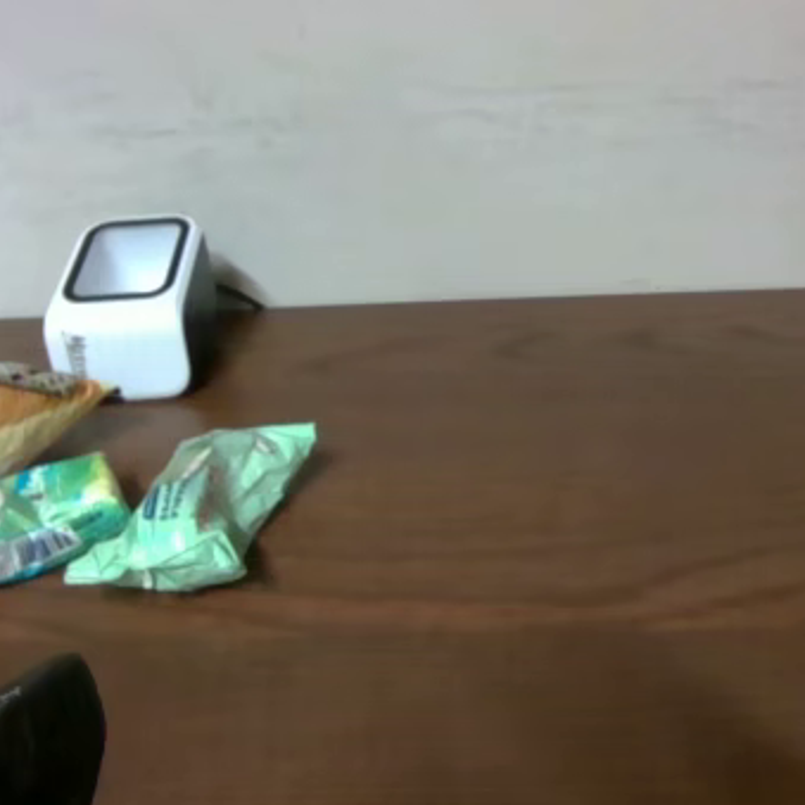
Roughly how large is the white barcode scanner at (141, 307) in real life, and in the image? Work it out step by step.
True span ≈ 10.3 cm
Opposite edges: (48, 307), (214, 307)
Span in the image = 214 - 48 = 166 px
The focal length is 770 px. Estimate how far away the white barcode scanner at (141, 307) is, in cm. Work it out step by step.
Distance = focal length × true span / span in the image = 770 × 10.3 / 166 = 47.8 cm
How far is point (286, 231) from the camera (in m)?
0.59
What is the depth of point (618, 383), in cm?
48.4
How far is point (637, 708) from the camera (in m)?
0.28
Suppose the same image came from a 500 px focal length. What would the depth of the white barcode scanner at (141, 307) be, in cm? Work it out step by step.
Distance = focal length × true span / span in the image = 500 × 10.3 / 166 = 31.0 cm
